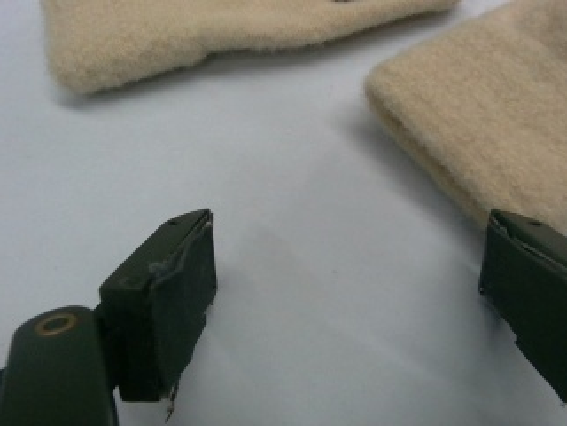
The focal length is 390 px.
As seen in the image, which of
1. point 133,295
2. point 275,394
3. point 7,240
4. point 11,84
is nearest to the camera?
point 133,295

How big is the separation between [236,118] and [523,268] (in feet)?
0.344

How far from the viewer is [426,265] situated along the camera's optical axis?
11.2 cm

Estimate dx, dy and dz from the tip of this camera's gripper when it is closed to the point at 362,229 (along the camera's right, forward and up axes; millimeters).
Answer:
(6, 7, 1)

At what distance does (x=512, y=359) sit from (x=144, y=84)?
0.506 ft

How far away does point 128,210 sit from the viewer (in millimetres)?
127

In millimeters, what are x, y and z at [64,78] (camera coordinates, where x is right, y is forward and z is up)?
(-75, 139, 46)

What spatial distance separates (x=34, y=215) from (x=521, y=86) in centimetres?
15.6

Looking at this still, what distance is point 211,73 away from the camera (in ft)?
0.499

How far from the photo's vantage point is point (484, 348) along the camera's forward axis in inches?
3.96

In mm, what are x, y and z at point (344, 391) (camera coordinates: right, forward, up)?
(16, 98, -46)

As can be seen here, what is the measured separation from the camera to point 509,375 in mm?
97

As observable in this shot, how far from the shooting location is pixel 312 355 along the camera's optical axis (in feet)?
0.336

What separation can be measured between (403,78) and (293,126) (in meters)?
0.041

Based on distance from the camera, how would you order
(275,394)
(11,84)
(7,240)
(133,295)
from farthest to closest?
1. (11,84)
2. (7,240)
3. (275,394)
4. (133,295)

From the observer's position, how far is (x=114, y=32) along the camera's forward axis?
0.456 feet

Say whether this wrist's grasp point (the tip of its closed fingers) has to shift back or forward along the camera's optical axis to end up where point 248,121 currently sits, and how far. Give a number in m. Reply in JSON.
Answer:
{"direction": "forward", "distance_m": 0.029}

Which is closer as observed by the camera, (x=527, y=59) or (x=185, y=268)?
(x=185, y=268)

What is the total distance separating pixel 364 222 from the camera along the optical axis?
12.0 centimetres

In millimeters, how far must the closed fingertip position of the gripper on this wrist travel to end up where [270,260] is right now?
24

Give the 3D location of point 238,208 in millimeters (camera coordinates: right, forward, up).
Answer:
(-14, 124, 1)

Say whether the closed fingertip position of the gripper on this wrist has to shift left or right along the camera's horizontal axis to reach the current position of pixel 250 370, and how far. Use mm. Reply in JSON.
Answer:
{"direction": "left", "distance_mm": 27}

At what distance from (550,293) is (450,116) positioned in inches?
2.43

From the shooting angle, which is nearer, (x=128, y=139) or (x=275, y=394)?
(x=275, y=394)

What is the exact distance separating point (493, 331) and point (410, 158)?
0.195 ft

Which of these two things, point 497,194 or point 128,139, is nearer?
point 497,194

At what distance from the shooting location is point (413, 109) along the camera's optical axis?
0.112 metres
